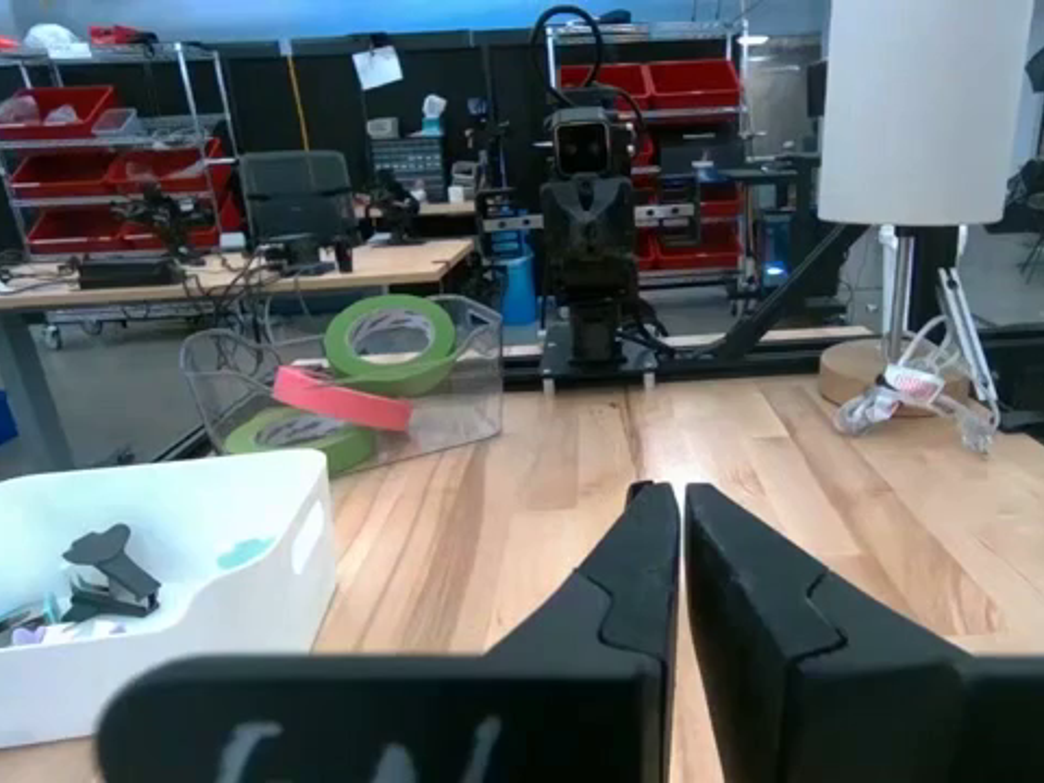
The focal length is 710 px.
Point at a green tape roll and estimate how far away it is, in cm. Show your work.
Position in the image: (281, 427)
Edge pixels: (240, 426), (372, 455)
Apparent span = √((372 - 240)² + (455 - 426)²) = 135 px
Actual span ≈ 11.0 cm
Depth = focal length × actual span / apparent span = 710 × 11.0 / 135 = 57.9 cm
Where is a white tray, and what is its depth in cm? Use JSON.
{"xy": [7, 697], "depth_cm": 30.4}
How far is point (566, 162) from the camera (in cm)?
60.3
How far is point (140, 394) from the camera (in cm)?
356.6
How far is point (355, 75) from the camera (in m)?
4.52
